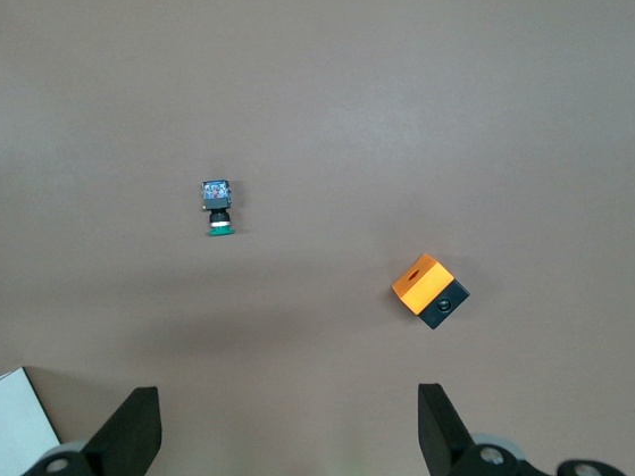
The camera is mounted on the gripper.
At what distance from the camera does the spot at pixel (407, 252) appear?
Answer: about 0.664 m
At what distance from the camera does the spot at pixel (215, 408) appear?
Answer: about 0.695 m
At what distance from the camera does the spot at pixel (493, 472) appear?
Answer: about 0.099 m
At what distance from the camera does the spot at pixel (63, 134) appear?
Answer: about 0.640 m
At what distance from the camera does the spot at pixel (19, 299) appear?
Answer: about 0.670 m
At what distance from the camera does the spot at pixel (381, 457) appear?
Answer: about 0.708 m
